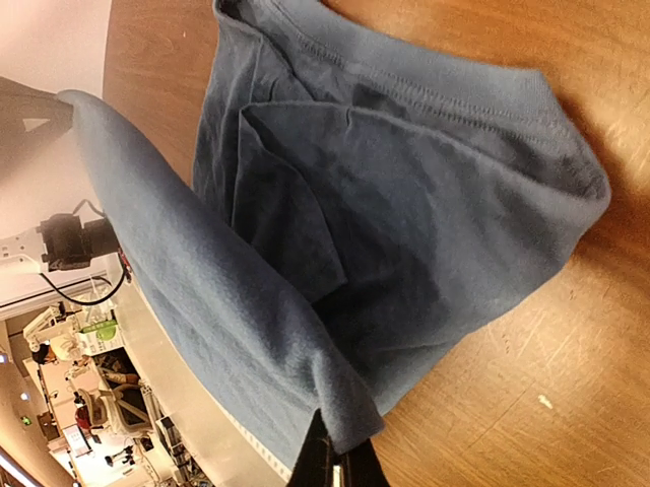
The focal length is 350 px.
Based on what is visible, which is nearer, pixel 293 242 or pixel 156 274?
pixel 156 274

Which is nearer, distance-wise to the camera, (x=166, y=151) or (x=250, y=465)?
(x=166, y=151)

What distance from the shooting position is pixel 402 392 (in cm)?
17.7

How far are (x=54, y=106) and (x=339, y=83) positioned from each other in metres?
0.17

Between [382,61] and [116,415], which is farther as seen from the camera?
[116,415]

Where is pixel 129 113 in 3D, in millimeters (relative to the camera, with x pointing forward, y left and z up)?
(398, 277, 177)

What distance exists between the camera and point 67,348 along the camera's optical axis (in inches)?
98.95

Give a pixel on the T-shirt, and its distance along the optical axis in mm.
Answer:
(406,203), 147 mm

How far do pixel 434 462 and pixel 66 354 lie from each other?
362.2 cm

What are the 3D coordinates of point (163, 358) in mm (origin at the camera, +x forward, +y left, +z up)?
(541, 297, -209)

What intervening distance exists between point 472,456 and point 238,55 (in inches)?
11.44

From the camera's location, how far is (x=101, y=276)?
723 mm

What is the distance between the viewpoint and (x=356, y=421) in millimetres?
80

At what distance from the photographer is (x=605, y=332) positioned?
106 mm

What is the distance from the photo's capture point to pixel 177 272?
5.33 inches

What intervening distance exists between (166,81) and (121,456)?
396.0 centimetres

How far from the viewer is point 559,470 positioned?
4.97 inches

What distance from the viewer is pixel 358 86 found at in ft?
0.50
